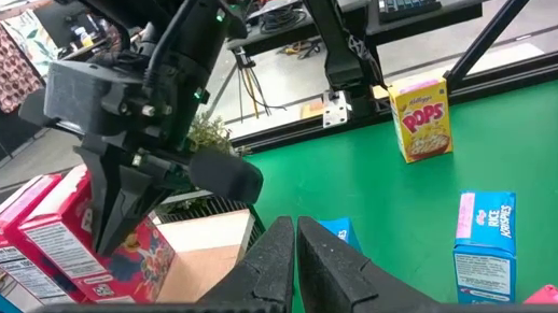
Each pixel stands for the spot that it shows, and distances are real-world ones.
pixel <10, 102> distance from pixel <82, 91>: 222.6 inches
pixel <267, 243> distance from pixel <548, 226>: 17.5 inches
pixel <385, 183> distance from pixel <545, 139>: 9.1 inches
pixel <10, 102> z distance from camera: 178.9 inches
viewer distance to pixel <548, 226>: 15.8 inches
